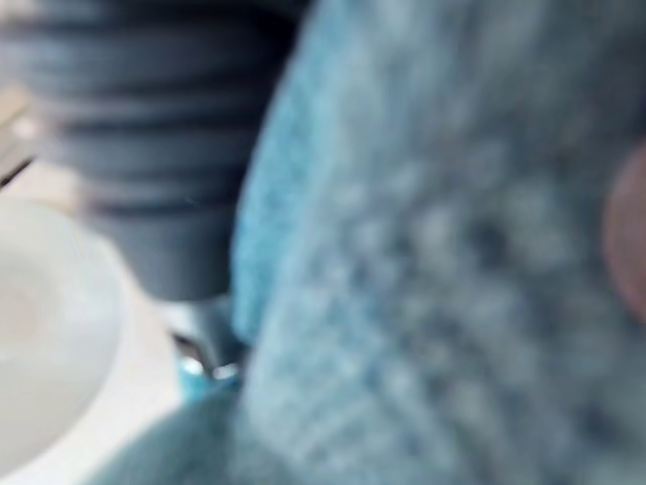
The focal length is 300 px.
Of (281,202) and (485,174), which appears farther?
(281,202)

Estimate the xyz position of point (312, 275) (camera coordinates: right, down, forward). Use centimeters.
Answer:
(-0.1, 0.5, 7.1)

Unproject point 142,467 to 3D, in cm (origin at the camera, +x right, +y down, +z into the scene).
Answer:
(-3.9, 4.8, 6.9)

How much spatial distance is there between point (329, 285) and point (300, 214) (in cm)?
2.0

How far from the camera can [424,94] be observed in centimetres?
8.1

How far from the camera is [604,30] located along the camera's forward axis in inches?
2.46

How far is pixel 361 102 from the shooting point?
88 mm

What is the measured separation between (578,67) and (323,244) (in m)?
0.07

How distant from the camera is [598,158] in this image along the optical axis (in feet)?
0.16

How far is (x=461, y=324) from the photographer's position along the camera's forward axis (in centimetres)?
5.4

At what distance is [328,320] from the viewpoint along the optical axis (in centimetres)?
6.8

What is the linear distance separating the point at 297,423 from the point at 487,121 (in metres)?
0.09

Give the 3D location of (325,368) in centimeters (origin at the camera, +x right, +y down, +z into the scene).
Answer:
(0.2, 2.5, 6.6)

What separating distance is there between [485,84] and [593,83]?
0.02 meters

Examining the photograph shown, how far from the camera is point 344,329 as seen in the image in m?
0.07

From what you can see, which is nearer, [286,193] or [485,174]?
[485,174]

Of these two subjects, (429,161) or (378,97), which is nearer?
(429,161)

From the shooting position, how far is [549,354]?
47mm

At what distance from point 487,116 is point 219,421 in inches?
4.00

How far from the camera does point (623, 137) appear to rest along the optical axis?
0.213ft

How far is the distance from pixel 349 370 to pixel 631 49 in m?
0.09
